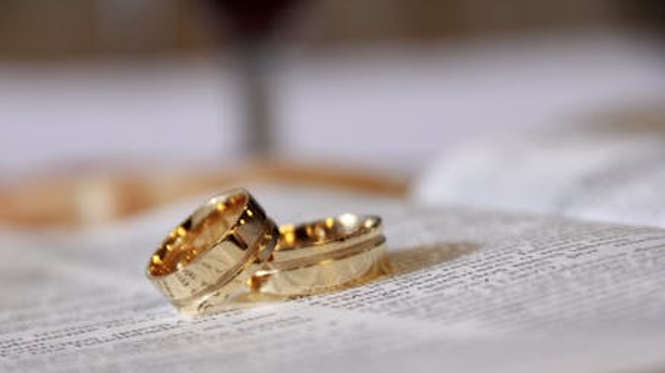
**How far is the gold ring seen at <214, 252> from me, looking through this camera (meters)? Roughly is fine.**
0.22 meters.

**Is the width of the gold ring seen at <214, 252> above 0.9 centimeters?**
Yes.

